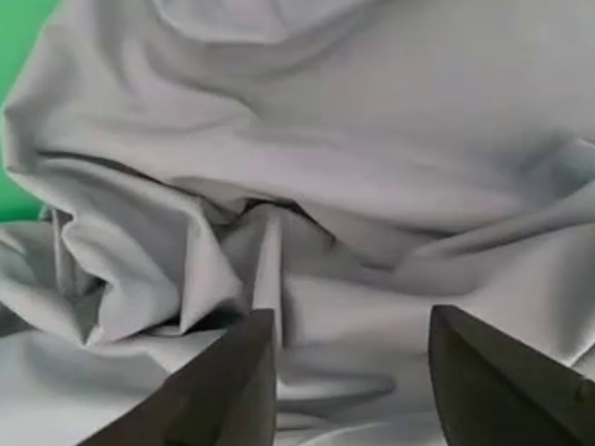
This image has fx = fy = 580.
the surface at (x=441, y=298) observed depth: 18.6 centimetres
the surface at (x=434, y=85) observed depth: 23.5 centimetres
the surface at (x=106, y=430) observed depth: 6.3 centimetres
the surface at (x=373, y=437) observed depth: 19.3 centimetres
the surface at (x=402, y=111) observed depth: 23.7 centimetres
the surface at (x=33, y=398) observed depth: 19.5 centimetres
